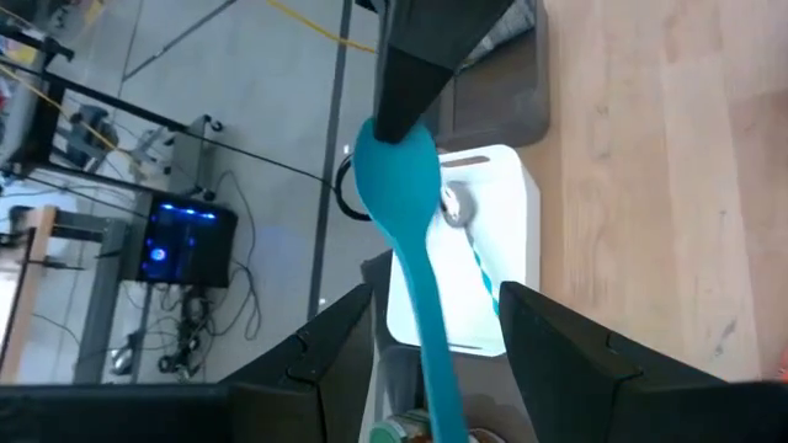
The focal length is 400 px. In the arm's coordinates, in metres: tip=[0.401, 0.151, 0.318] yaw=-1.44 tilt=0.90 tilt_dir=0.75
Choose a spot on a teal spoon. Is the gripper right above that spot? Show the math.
Teal spoon: at (413, 234)
Going straight down, the gripper lands at: (623, 344)
Error right in the image: about -0.019 m
Error up in the image: about 0.027 m
Image right, in the arm's axes = (cos(yaw), sin(yaw)) = (cos(-1.44), sin(-1.44)) = (0.130, -0.991)
Image up, in the arm's axes = (-sin(yaw), cos(yaw)) = (0.991, 0.130)
Move = error right * image right + error up * image up = -0.019 * (0.130, -0.991) + 0.027 * (0.991, 0.130) = (0.024, 0.022) m
New position = tip + move = (0.401, 0.151) + (0.024, 0.022) = (0.425, 0.173) m
Distance to move = sqrt(0.024^2 + 0.022^2) = 0.033 m
Lined up (within 0.02 m)? 0.033 >= 0.02, so no
